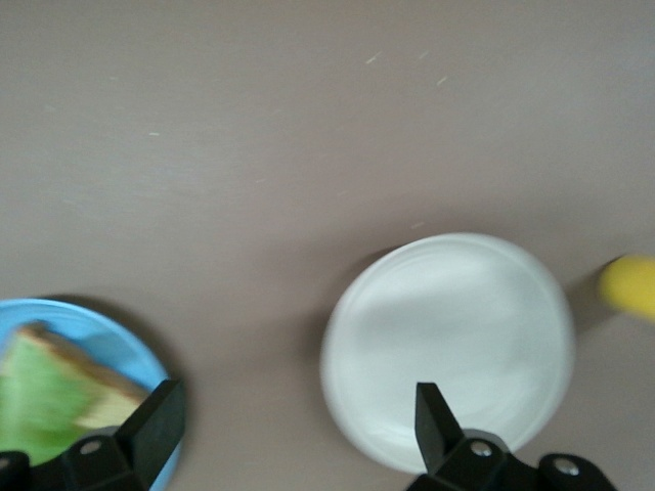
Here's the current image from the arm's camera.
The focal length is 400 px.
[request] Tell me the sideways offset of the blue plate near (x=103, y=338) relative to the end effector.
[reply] 0.164 m left.
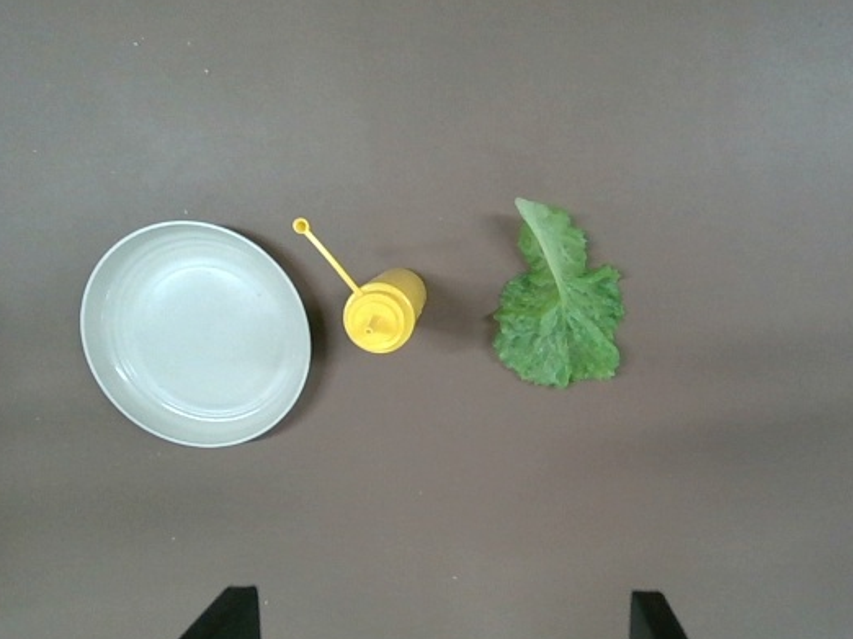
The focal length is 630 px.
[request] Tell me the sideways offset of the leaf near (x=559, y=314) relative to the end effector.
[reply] 0.072 m right.
